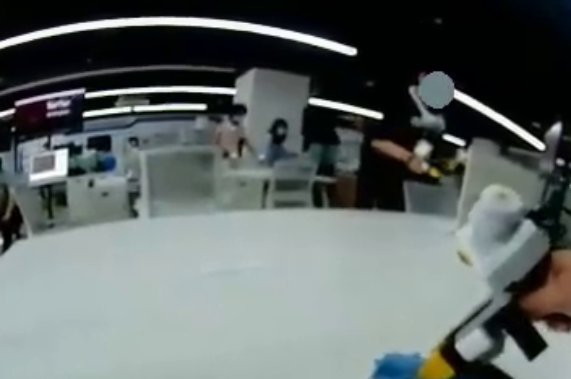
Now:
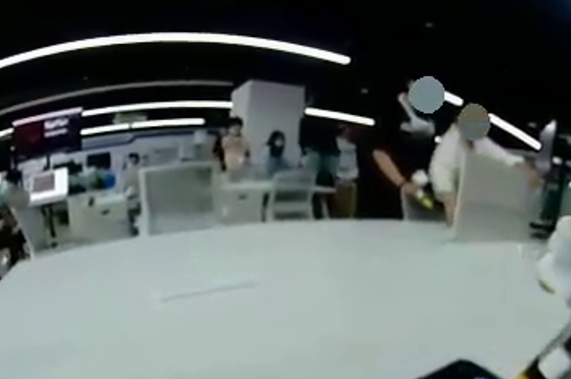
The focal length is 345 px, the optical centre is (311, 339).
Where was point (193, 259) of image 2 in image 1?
[196, 243]
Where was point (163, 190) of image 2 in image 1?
[163, 174]
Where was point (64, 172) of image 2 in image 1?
[64, 153]
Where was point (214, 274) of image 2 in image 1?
[217, 258]
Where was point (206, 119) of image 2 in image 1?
[209, 104]
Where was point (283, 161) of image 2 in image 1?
[284, 149]
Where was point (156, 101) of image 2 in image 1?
[159, 85]
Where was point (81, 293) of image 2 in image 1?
[81, 273]
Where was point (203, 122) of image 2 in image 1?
[205, 107]
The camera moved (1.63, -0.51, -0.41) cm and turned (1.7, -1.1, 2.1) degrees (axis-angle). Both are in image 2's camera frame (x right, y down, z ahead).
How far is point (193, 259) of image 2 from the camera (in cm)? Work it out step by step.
Same point in image 1: (196, 243)
Lens distortion: too large to triangulate
Depth ≈ 78.1 cm
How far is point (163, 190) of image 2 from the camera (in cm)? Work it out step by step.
Same point in image 1: (163, 174)
Lens distortion: too large to triangulate
Depth ≈ 162.2 cm
